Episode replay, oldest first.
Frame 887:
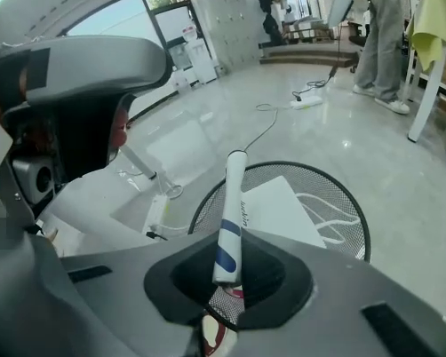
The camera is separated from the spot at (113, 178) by 99 cm.
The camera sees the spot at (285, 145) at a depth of 58 cm.
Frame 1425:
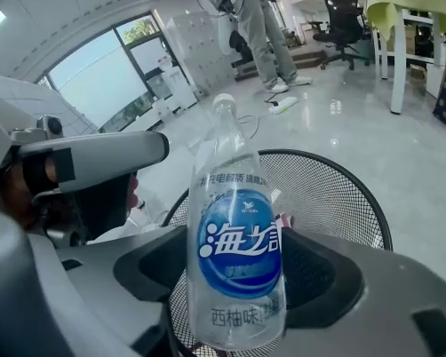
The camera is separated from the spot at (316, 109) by 62 cm.
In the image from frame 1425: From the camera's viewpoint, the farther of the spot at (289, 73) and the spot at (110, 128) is the spot at (110, 128).
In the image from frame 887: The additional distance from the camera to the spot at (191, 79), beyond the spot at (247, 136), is 164 cm.
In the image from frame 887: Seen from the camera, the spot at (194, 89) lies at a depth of 213 cm.
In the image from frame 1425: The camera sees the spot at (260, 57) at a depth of 86 cm.
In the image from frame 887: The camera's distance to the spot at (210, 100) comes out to 141 cm.
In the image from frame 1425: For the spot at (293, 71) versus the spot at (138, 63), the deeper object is the spot at (138, 63).
